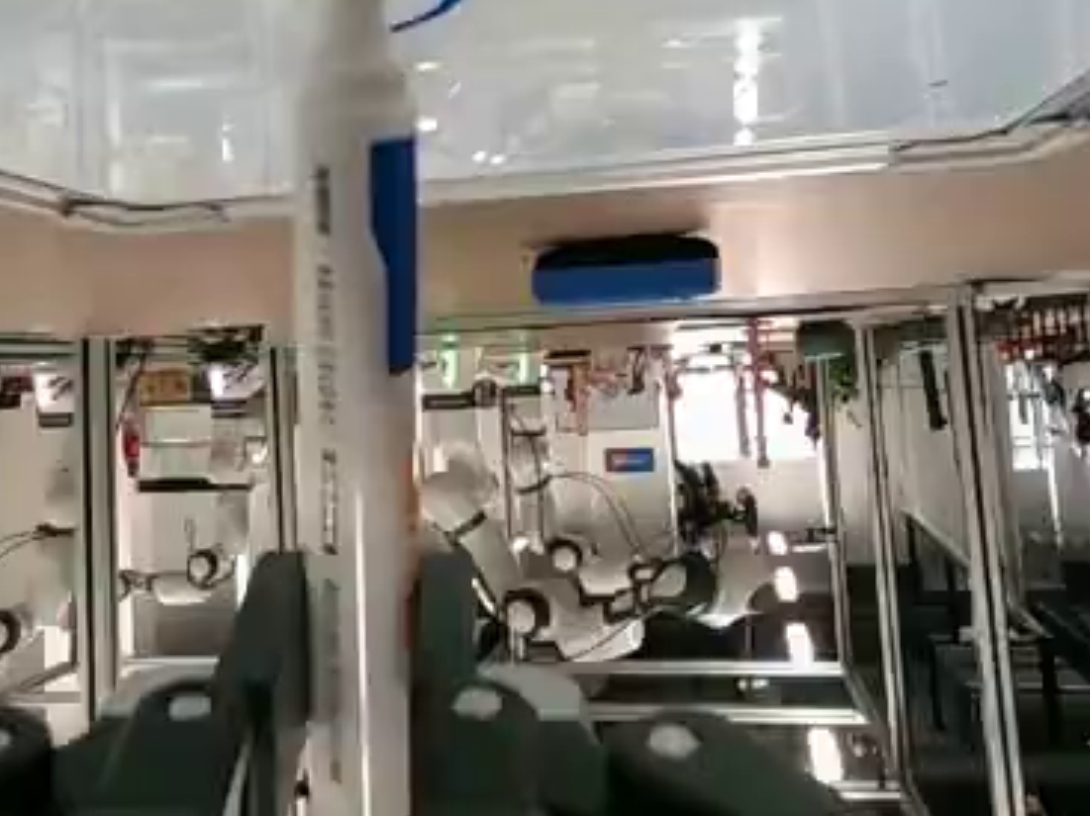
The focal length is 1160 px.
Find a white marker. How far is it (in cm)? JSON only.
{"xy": [354, 235], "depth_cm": 13.2}
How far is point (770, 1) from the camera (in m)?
0.191
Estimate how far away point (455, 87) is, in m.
0.235
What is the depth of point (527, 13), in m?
0.192
